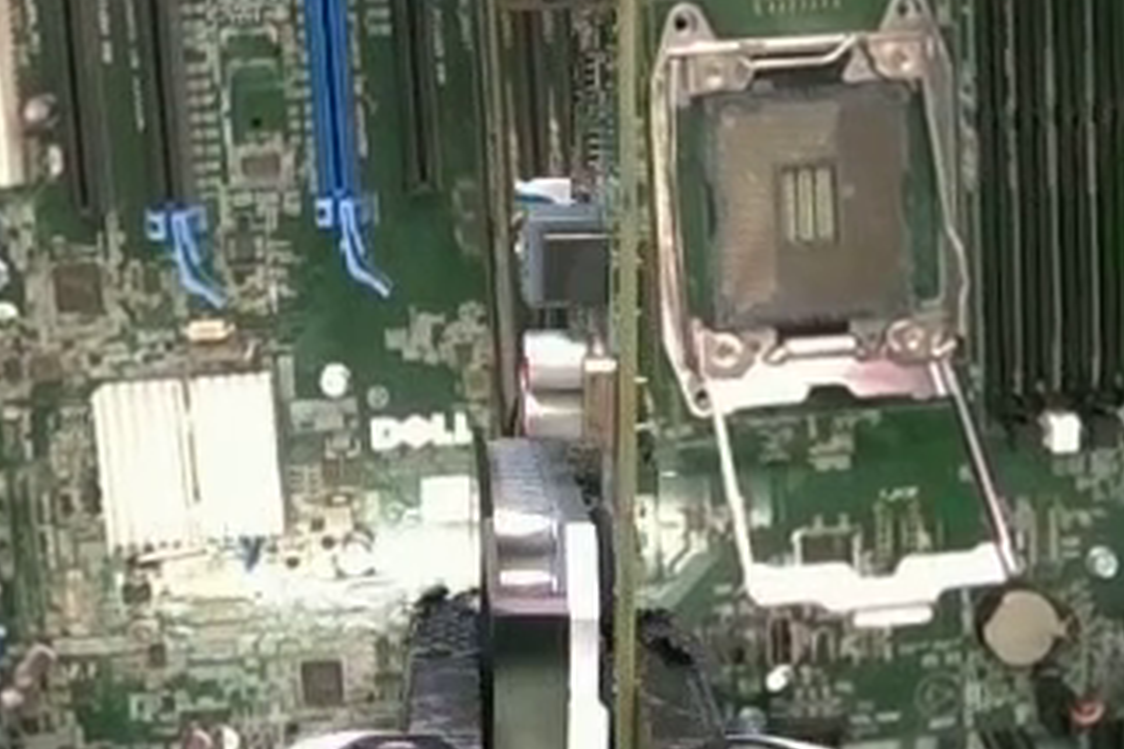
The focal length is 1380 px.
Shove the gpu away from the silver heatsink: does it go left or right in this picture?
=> Right.
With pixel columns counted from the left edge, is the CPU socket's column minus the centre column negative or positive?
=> Positive.
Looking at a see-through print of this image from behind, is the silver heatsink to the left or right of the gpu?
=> Right.
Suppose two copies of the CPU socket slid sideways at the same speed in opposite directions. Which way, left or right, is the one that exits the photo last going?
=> Left.
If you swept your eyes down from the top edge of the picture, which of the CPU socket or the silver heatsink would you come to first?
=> The CPU socket.
